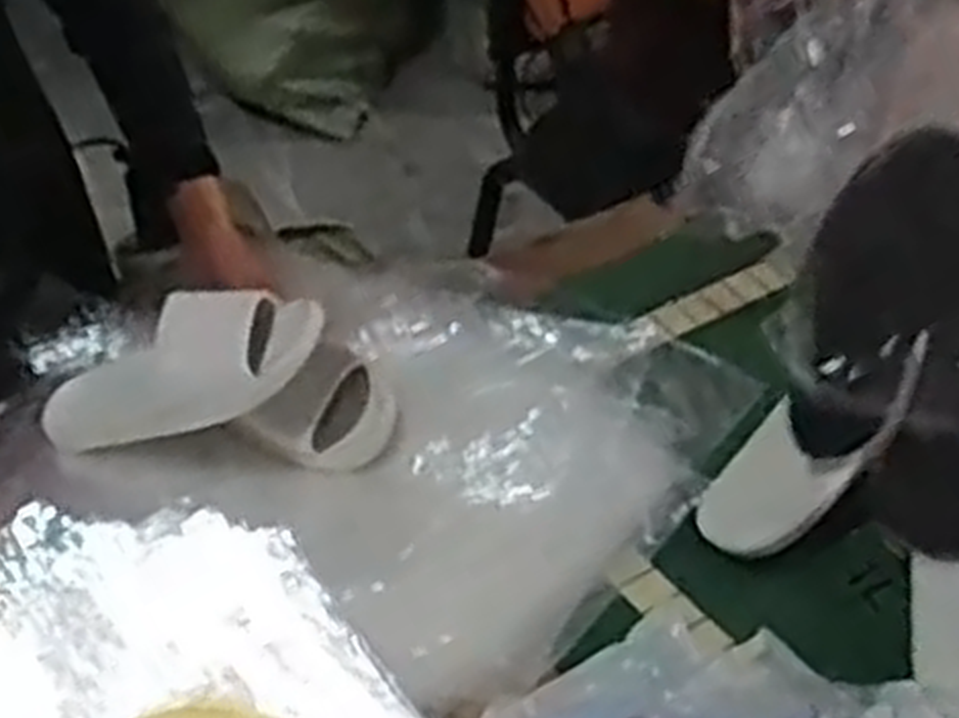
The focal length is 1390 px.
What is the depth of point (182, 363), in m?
1.07
